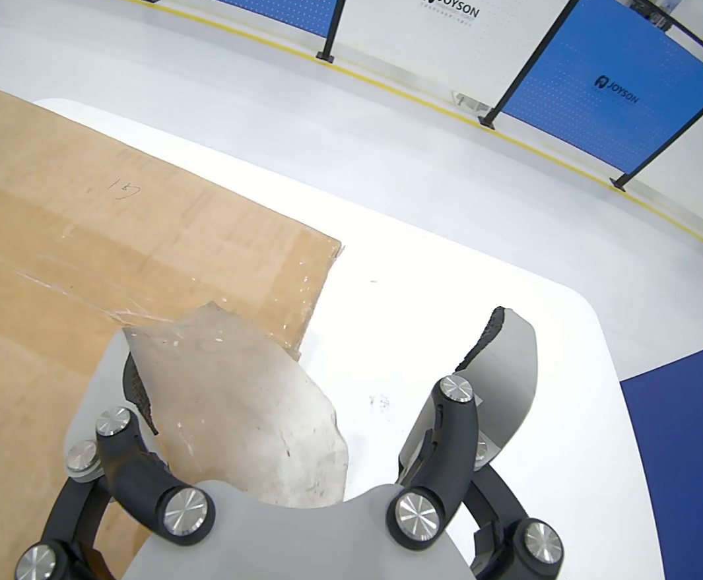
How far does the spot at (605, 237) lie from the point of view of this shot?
It's roughly 247.8 centimeters from the lens.
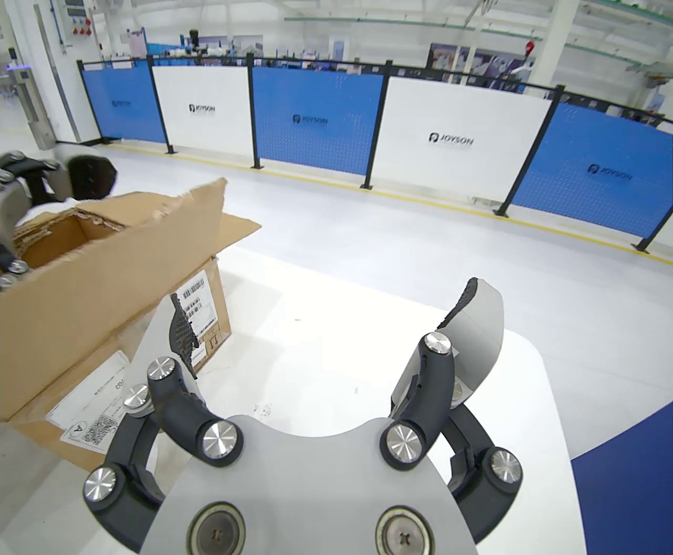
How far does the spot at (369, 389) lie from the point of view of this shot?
It's roughly 37.2 centimeters from the lens.
